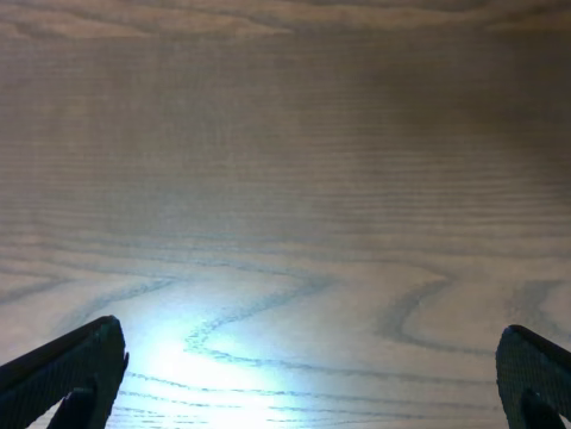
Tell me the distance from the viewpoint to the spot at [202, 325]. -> Roughly 11.1 in.
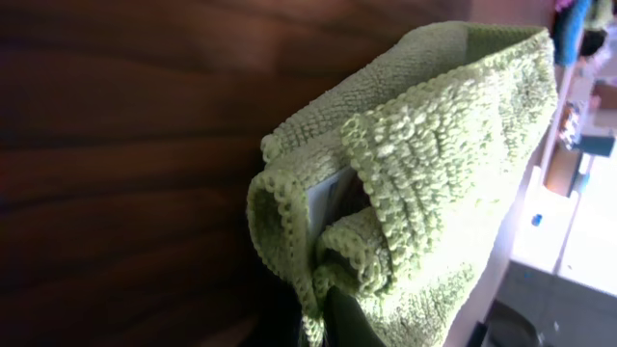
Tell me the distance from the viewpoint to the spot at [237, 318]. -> Roughly 3.3 in.
